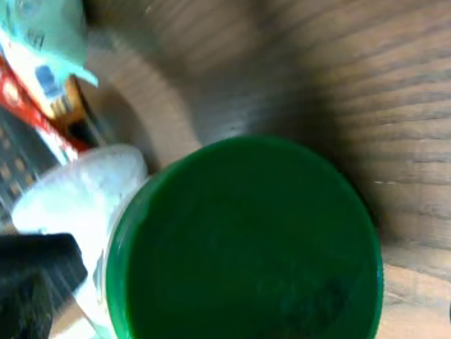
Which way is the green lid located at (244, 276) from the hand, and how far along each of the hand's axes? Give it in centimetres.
left: 0.1 centimetres, up: 0.6 centimetres and forward: 0.3 centimetres

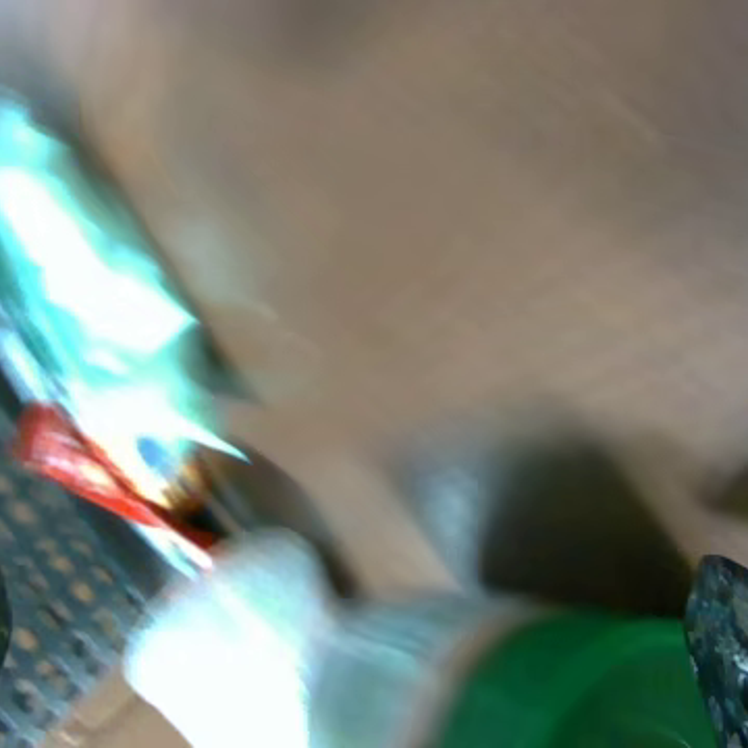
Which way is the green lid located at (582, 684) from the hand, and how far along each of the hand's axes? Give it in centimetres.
right: 3.7 centimetres, down: 1.4 centimetres and forward: 0.1 centimetres

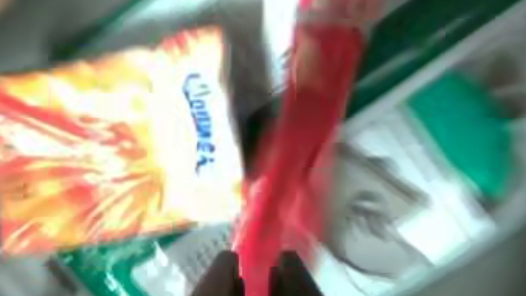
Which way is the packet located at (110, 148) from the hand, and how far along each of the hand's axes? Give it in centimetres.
left: 3.7 centimetres, up: 0.0 centimetres and forward: 4.6 centimetres

